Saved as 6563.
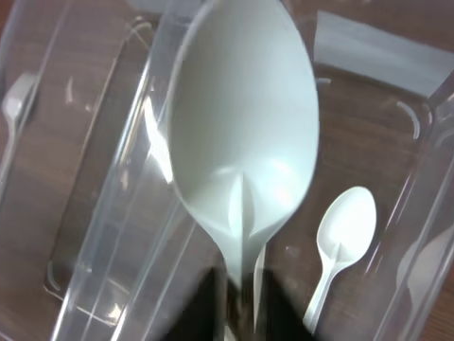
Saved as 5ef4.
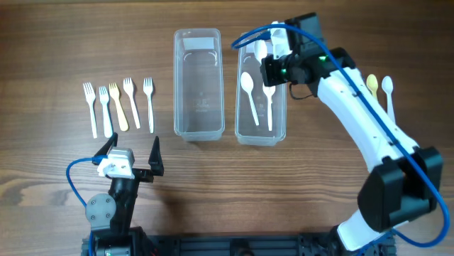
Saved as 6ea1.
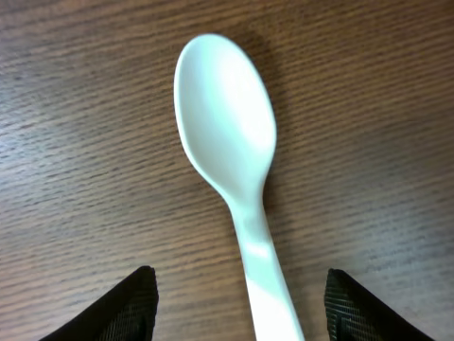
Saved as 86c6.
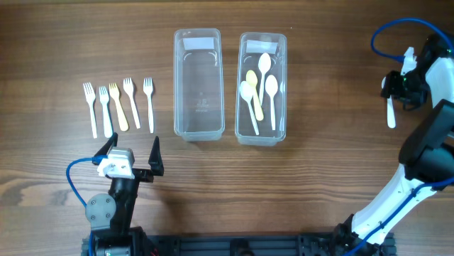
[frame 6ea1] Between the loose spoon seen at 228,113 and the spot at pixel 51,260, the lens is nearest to the loose spoon seen at 228,113.
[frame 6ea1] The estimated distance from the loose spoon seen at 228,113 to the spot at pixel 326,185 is 2.0 inches.
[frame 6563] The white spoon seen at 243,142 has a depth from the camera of 3.3 inches.
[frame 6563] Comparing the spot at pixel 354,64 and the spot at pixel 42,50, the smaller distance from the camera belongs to the spot at pixel 354,64.
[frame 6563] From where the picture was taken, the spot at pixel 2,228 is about 13.3 inches away.
